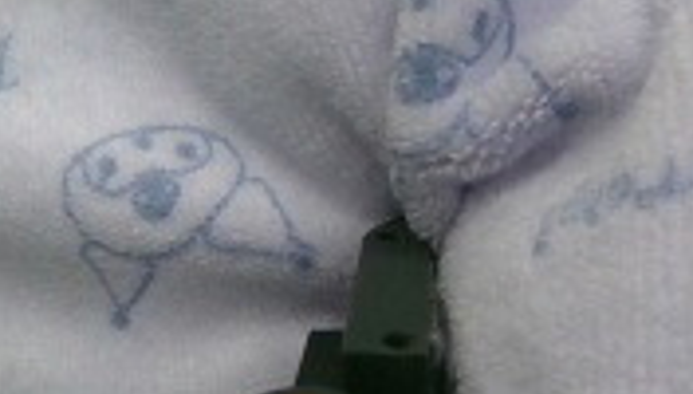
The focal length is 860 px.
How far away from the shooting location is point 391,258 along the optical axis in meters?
0.089

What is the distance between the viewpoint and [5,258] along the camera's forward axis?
99 mm

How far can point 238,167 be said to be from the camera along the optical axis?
0.096 metres

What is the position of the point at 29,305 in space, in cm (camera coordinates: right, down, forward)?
(-3.5, 1.2, 10.0)

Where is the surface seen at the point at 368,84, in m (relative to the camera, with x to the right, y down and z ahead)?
(0.003, -0.011, 0.091)

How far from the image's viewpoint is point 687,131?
7.1 cm

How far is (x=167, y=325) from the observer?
0.323 feet

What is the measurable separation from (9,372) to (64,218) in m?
0.019

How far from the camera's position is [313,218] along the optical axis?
3.78 inches

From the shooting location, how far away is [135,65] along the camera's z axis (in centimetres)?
9.9

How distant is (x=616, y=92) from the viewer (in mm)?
76

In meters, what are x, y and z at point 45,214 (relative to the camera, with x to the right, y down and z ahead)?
(-0.032, 0.002, 0.096)

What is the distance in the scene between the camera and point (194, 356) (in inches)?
3.86

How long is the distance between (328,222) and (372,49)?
20 millimetres
